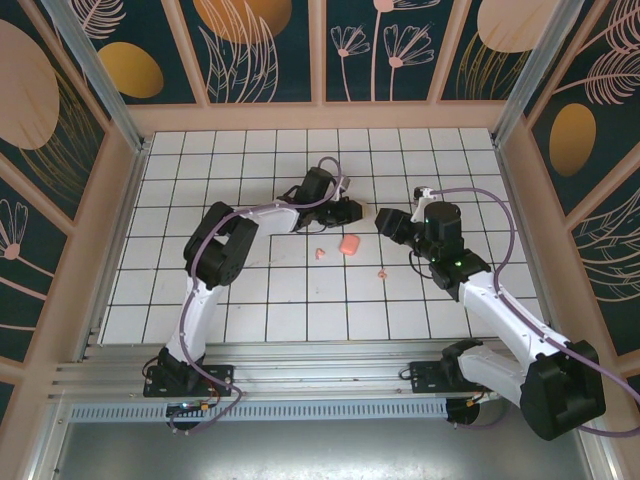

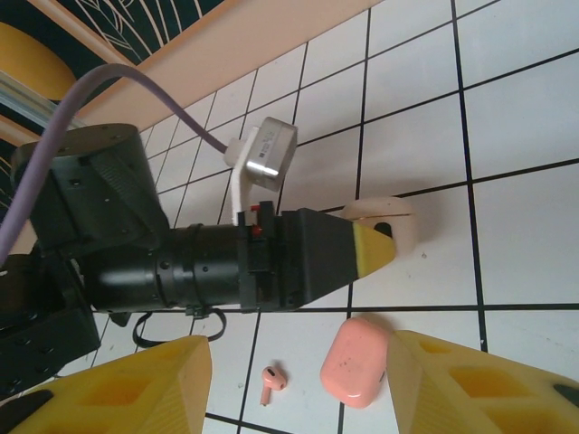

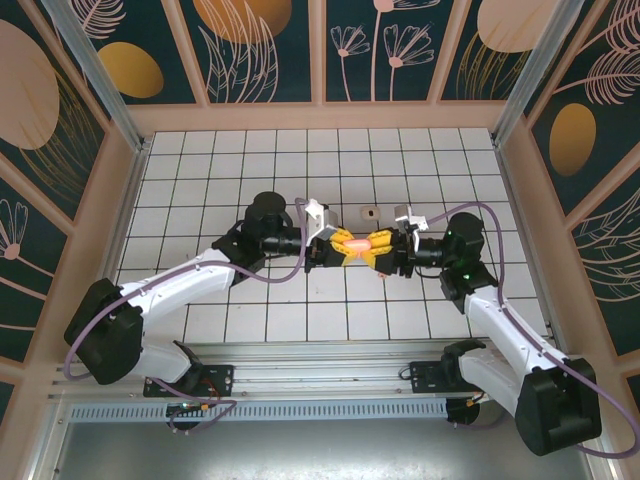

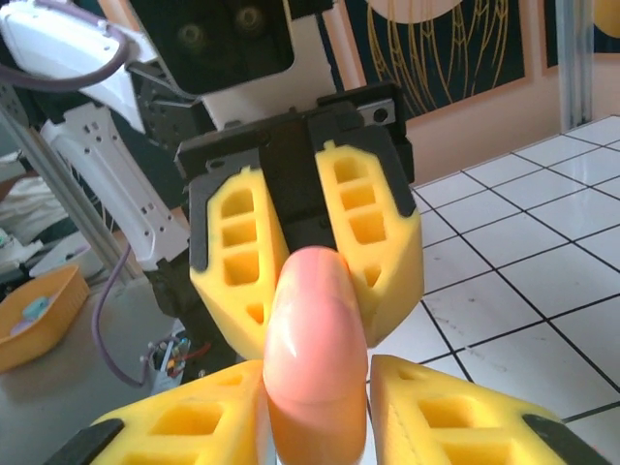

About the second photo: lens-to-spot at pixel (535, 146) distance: 26.4 cm.
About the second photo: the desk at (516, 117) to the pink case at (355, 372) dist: 23.4 cm.
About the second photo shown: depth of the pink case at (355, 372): 25.2 cm.
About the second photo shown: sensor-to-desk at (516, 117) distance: 28.2 cm.
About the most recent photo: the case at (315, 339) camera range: 7.4 cm.
